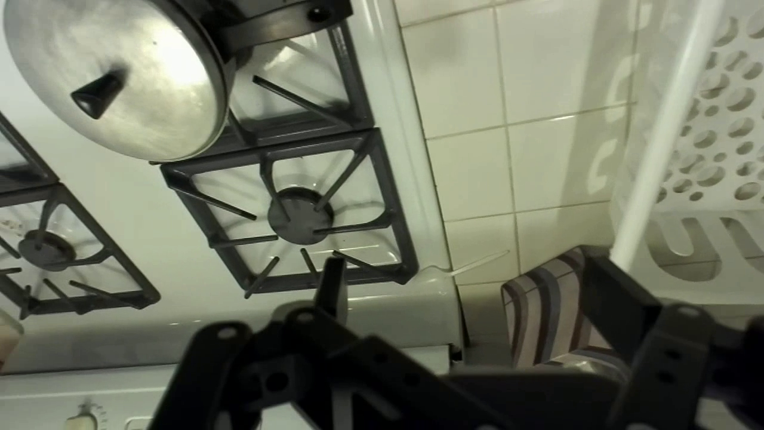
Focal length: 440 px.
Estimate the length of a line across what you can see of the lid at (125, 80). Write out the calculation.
Real span: about 15.8 cm
Endpoints: (25, 80), (223, 80)
Span in pixels = 223 - 25 = 198 px
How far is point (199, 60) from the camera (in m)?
0.319
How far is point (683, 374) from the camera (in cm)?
8.7
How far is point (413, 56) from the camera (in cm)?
40.0
